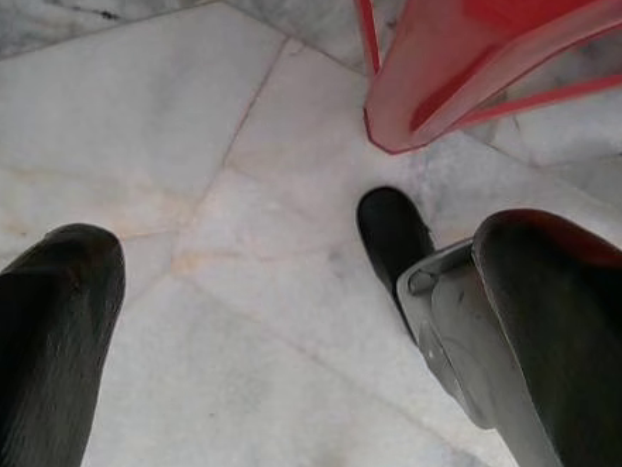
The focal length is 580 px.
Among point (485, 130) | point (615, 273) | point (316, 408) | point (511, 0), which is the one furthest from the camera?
point (316, 408)

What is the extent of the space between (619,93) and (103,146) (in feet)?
1.90

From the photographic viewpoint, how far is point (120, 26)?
2.124 ft

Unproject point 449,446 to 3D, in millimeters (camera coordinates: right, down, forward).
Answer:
(157, 244, 676)

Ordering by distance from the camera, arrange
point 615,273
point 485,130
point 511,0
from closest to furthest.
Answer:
point 615,273 → point 511,0 → point 485,130

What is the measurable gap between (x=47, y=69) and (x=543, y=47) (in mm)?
598

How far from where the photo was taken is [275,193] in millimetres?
659

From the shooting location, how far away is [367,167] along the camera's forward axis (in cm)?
64.8

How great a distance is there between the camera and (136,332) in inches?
27.24

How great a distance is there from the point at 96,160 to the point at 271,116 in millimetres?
220

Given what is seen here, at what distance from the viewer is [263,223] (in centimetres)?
66.4

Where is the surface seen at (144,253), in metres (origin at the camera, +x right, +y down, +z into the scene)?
(-0.202, 0.025, 0.679)

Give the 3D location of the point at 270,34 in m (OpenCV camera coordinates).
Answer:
(-0.047, -0.225, 0.637)

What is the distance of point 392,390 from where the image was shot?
0.67m

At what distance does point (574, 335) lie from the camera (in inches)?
3.08

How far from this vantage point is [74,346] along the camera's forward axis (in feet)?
0.25

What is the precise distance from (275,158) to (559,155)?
309 mm

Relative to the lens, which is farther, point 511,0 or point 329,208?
point 329,208

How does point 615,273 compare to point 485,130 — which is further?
point 485,130

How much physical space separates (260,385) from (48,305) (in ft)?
2.11

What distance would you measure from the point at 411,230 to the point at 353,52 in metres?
0.21

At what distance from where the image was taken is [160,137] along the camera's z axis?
66.1 cm

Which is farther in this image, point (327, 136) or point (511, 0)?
point (327, 136)
